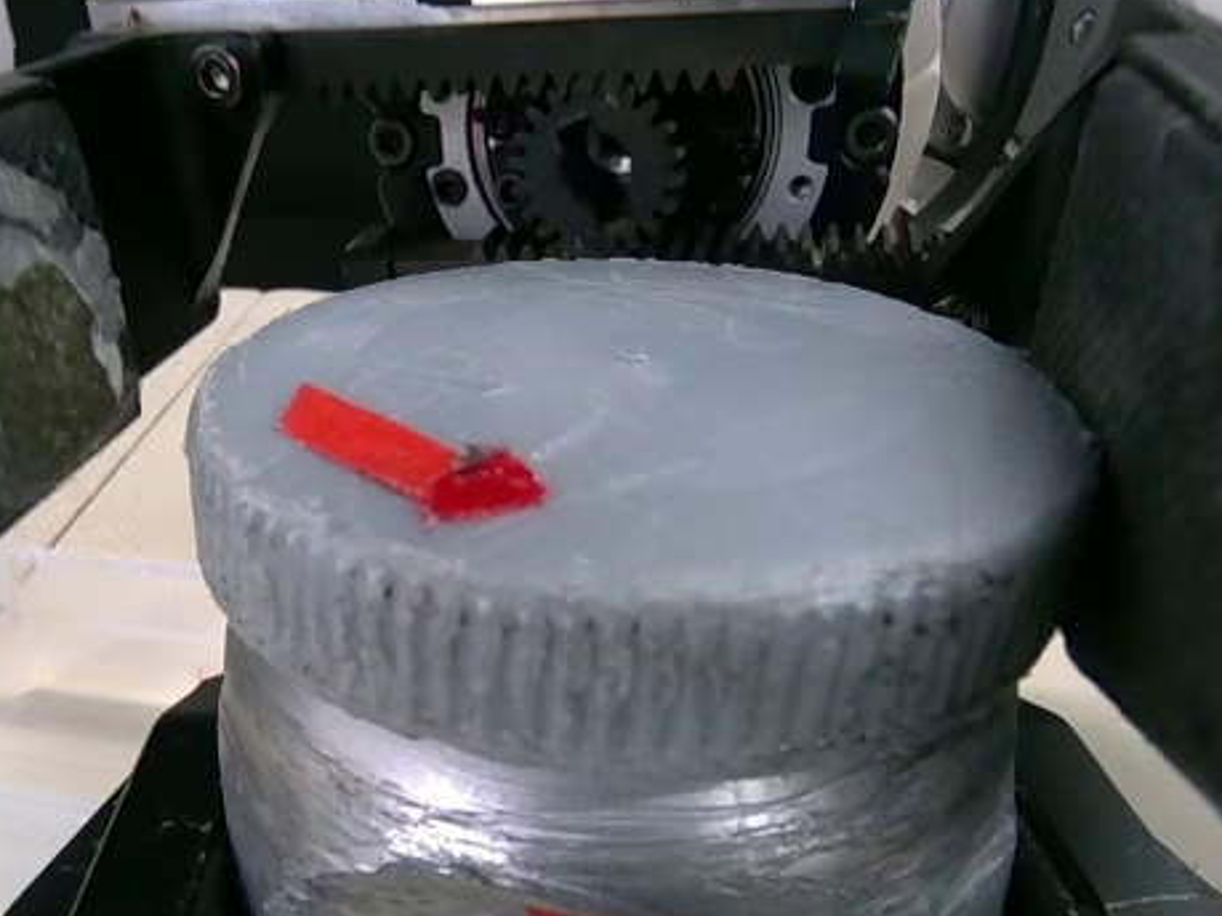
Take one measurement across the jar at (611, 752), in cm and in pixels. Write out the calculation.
Physical size ~ 4.6 cm
Edges: (224, 752), (1010, 752)
Size in pixels = 1010 - 224 = 786 px
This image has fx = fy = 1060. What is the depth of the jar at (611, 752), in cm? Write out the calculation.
Distance = focal length * physical size / size in pixels = 1060 * 4.6 / 786 = 6.2 cm
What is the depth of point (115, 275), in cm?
8.5
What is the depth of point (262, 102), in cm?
9.2
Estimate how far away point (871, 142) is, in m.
0.10
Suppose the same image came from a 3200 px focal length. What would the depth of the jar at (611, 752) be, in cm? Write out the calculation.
Distance = focal length * physical size / size in pixels = 3200 * 4.6 / 786 = 18.7 cm
